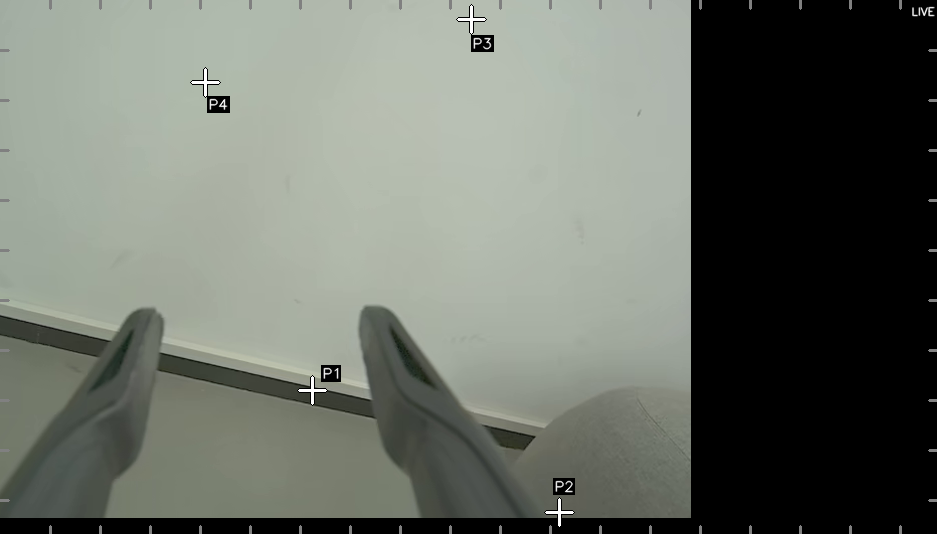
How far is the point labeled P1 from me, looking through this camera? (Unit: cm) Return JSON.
{"result_cm": 85.2}

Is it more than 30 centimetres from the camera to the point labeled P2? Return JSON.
{"result": true}

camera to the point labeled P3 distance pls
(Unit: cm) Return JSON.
{"result_cm": 62.2}

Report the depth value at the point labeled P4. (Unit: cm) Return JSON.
{"result_cm": 59.5}

